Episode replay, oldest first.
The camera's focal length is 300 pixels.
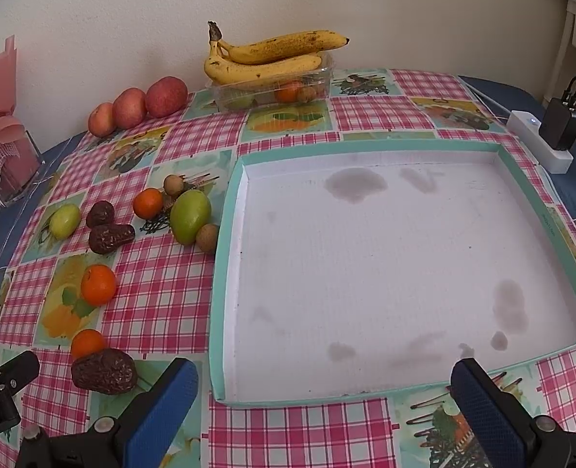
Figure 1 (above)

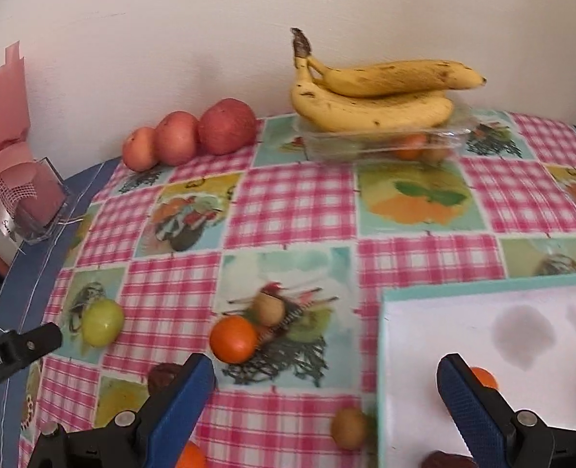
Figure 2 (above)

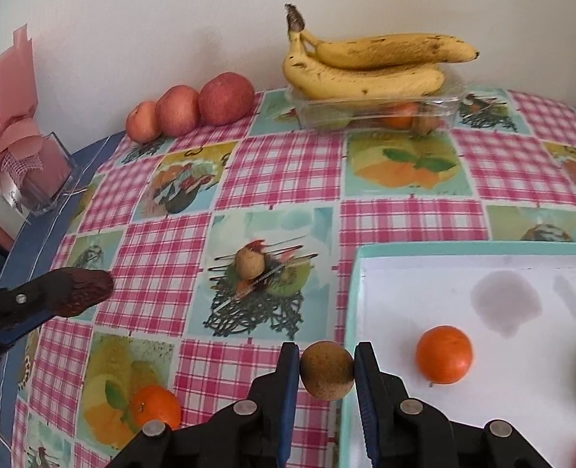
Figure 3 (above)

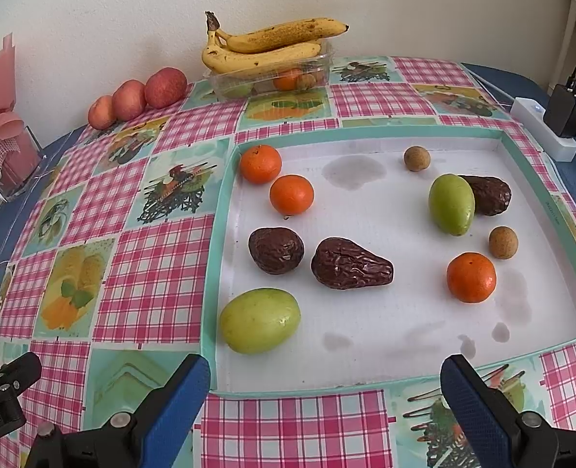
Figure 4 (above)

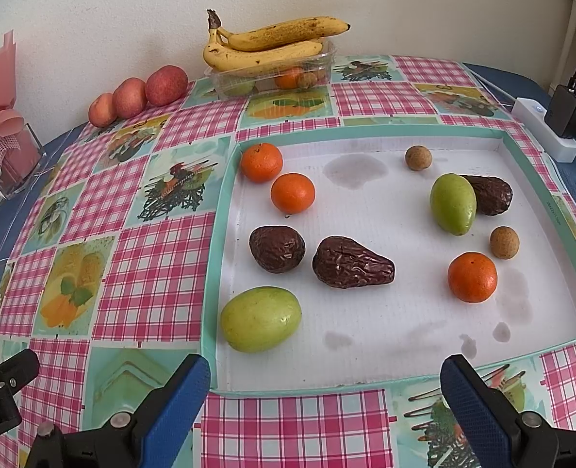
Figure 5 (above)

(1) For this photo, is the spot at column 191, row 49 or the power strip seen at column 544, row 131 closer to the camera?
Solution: The power strip seen at column 544, row 131
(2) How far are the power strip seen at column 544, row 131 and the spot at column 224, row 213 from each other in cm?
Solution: 40.0 cm
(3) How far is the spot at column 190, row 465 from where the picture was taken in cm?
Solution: 14.4 cm
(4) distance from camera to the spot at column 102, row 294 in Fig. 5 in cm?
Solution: 24.4 cm
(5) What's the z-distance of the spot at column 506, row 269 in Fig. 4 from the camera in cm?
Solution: 18.7 cm
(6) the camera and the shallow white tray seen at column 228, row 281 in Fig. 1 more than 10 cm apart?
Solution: Yes
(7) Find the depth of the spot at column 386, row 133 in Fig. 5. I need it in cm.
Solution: 27.4 cm
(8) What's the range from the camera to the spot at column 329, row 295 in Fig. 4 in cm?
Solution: 20.2 cm
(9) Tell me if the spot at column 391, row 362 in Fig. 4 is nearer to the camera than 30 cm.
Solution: Yes
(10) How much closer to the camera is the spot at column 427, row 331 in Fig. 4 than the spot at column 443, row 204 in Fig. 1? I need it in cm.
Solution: 7.9 cm
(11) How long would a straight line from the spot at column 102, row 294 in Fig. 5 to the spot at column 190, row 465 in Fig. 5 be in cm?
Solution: 17.8 cm
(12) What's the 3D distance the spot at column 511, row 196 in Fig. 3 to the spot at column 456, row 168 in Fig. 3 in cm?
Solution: 5.9 cm
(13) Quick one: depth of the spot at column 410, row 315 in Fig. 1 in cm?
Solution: 19.2 cm
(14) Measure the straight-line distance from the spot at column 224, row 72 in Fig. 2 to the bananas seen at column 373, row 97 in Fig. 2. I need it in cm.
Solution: 22.7 cm
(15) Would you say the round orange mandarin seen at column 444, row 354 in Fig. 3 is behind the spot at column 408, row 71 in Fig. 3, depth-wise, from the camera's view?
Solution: No
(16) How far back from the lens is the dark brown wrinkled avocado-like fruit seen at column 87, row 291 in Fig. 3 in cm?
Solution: 15.1 cm
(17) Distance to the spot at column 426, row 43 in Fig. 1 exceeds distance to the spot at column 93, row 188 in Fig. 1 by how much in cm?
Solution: 5.8 cm
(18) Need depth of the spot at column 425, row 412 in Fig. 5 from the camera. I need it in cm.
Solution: 14.3 cm
